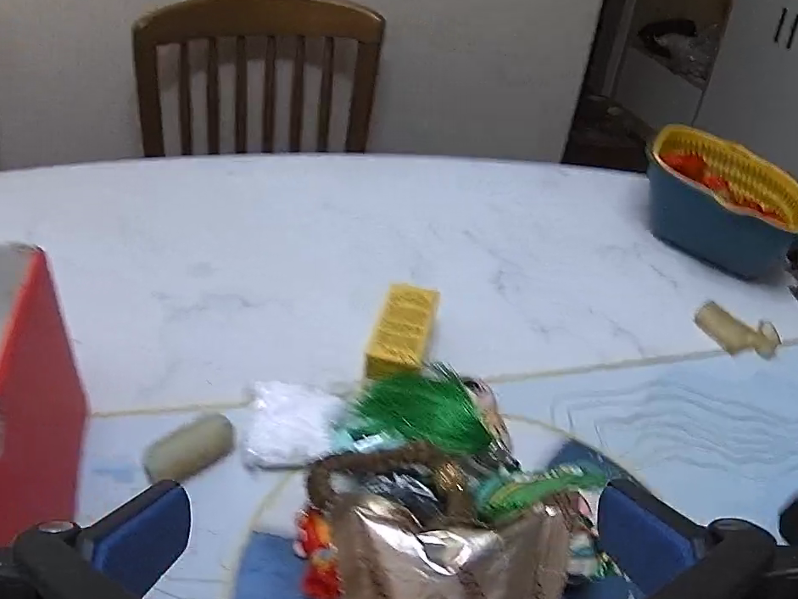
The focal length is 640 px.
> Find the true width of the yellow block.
1.3 inches.
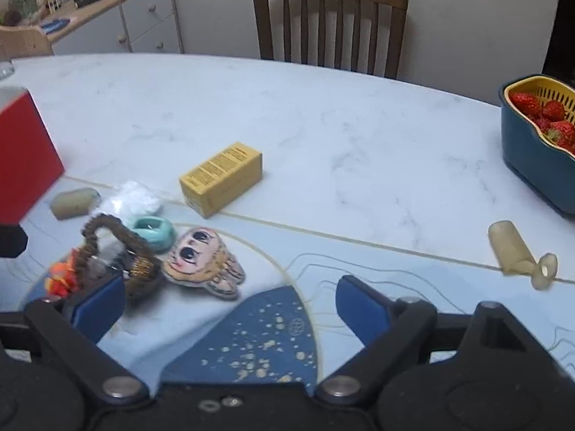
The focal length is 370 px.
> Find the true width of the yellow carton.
1.6 inches.
